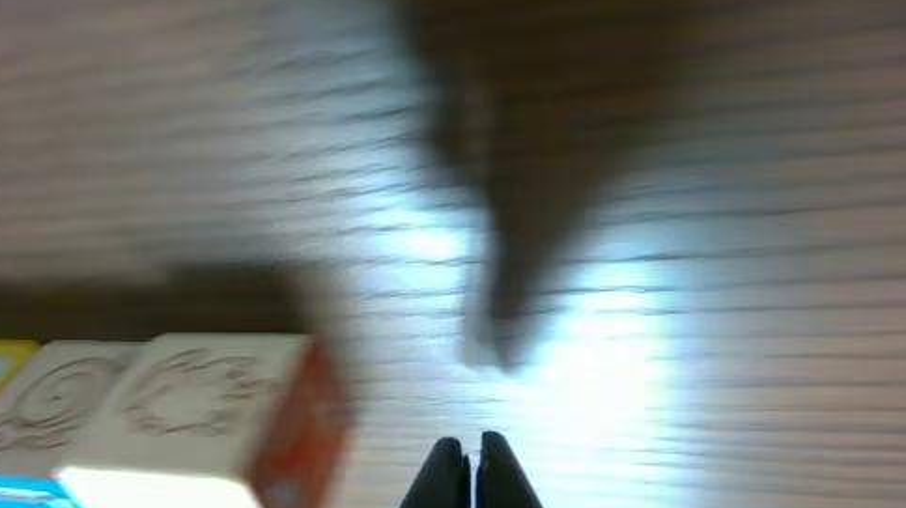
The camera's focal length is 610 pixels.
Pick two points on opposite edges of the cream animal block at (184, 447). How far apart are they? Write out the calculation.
Real span ≈ 3.9 cm
Opposite edges: (81, 437), (336, 463)
Span in the image = √((336 - 81)² + (463 - 437)²) = 256 px
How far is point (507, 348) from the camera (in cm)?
10.0
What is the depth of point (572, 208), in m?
0.082
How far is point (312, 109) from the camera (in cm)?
7.9
